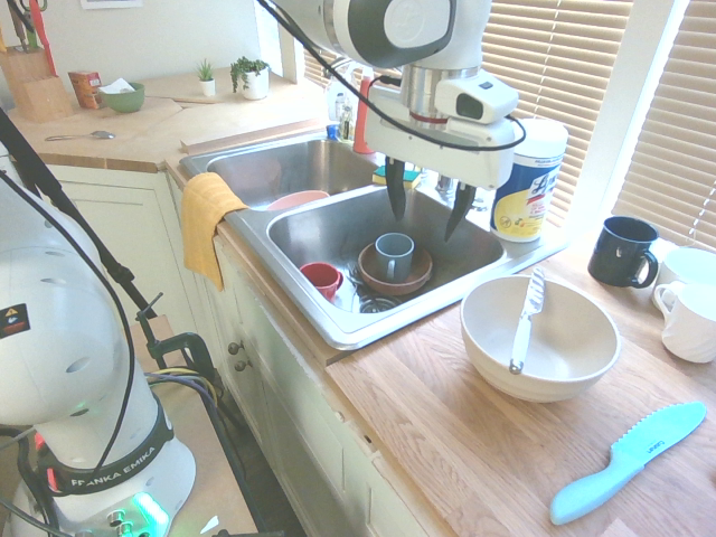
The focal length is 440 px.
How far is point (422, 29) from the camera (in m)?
0.393
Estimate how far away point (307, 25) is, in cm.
45.4
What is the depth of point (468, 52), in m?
0.446
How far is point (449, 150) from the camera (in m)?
0.513
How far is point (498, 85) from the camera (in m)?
0.469
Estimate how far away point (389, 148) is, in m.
0.569
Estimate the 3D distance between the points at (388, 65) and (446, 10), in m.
0.068
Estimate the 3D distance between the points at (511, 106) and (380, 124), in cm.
16.7
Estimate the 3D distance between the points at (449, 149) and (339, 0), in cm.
20.1
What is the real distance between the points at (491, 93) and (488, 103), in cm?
1.9
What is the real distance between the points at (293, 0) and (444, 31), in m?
0.160
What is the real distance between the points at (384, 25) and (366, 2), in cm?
2.3
